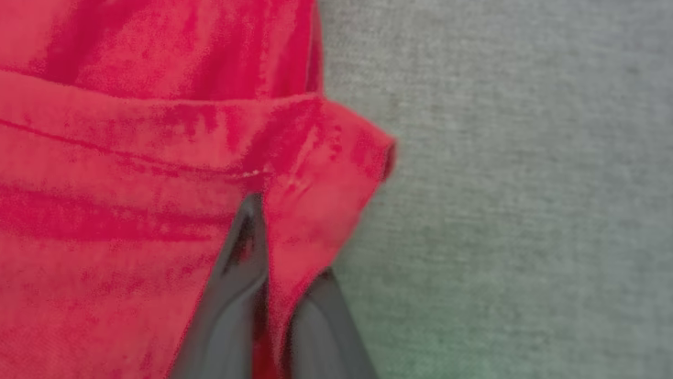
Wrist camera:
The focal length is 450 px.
Prompt: Measured from the camera, is the point at [127, 252] farther than the point at [514, 92]? True or false?
Response: False

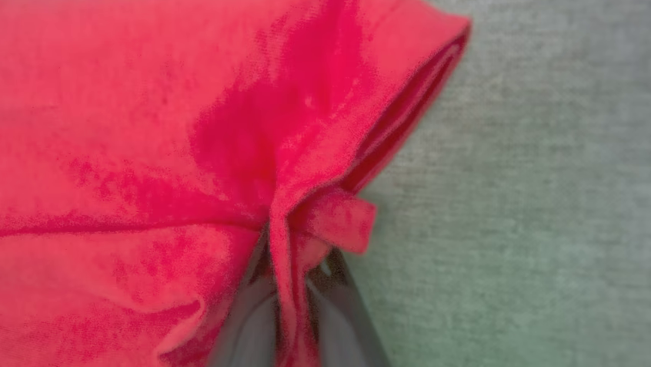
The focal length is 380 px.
Prompt: Measured from the camera, is the point at [487, 106] farther than the point at [48, 166]? True or false?
Response: False

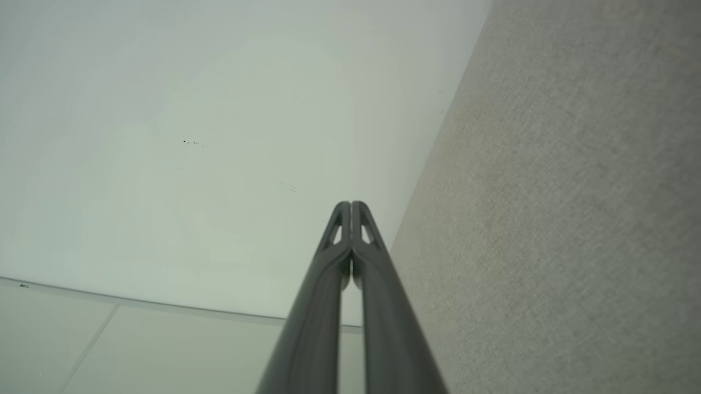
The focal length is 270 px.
Prompt: Measured from the camera, is the point at [543, 277] farther than the point at [378, 24]? True or false?
Response: False

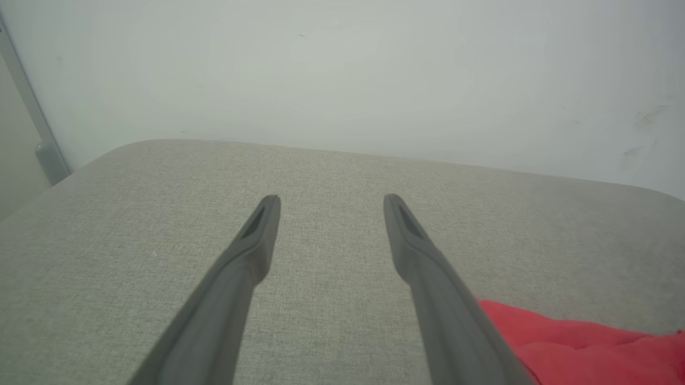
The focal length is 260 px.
Prompt: Measured from the camera, is the point at [542, 309] farther than the point at [621, 94]? True or false?
Response: False

